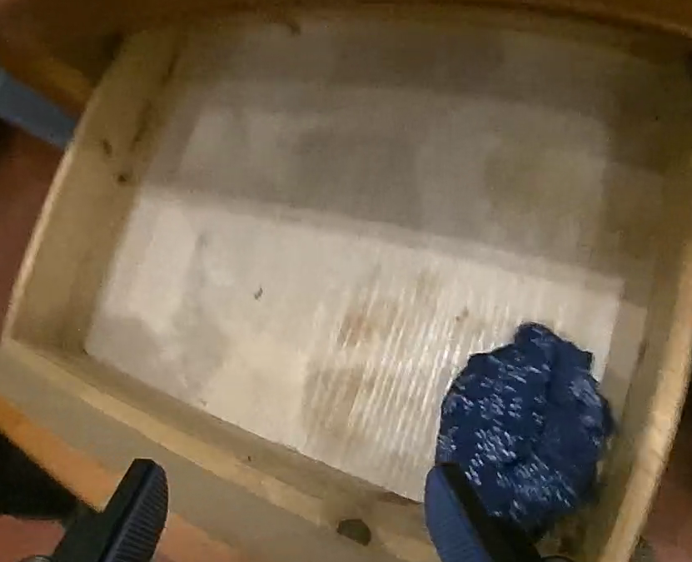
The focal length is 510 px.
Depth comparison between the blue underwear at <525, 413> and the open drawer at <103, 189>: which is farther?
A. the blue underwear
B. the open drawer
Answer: B. the open drawer
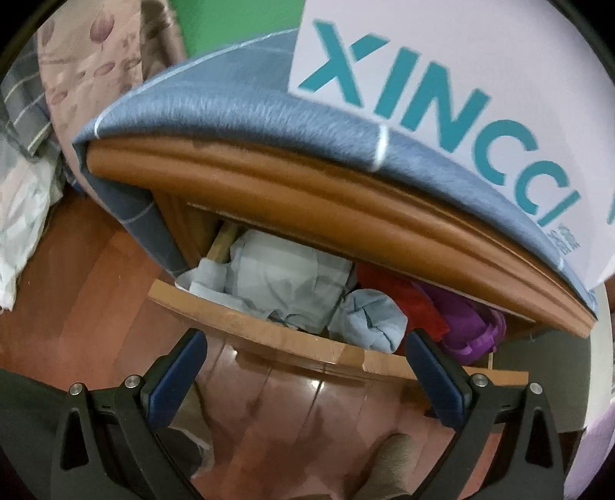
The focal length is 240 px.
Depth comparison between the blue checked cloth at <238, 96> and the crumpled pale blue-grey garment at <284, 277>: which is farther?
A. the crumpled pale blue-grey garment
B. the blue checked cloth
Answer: A. the crumpled pale blue-grey garment
